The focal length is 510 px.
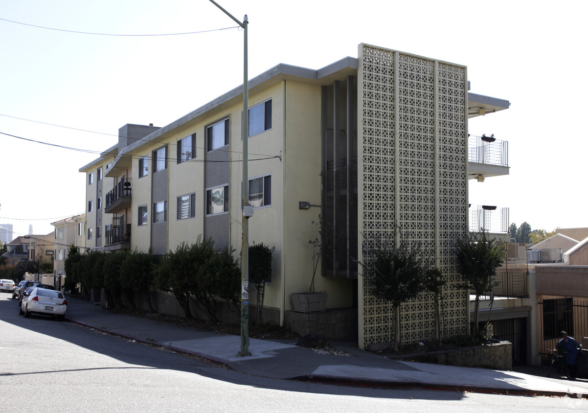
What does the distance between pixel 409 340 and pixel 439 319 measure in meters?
1.37

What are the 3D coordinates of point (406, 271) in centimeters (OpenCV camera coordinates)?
(310, 178, 1398)

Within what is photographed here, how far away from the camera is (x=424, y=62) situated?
16797mm

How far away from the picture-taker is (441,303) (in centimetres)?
1647

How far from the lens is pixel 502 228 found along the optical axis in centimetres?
2291

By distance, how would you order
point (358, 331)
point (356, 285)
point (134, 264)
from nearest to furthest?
point (358, 331), point (356, 285), point (134, 264)

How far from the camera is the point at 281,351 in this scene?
13.3m

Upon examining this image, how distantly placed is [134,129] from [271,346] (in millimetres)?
25081

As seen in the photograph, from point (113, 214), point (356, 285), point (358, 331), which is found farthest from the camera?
point (113, 214)

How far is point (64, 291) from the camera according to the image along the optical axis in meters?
47.6

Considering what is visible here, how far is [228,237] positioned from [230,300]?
243 cm

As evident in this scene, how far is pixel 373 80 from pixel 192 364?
9.64m

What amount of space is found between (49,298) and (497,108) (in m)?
21.9

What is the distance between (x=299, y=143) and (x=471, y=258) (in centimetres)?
663

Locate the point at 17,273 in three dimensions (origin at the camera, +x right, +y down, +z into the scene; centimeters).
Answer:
(-4032, 982, 7419)

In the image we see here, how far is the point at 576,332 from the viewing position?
24.8 metres

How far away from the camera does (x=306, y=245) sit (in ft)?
54.9

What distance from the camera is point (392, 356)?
46.3ft

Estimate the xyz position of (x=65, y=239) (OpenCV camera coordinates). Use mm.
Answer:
(-24169, 3497, 53812)

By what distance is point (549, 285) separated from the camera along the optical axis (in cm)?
2155

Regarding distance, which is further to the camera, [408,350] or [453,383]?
[408,350]

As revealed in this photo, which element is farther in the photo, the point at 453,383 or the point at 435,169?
the point at 435,169

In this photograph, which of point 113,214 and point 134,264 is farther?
point 113,214
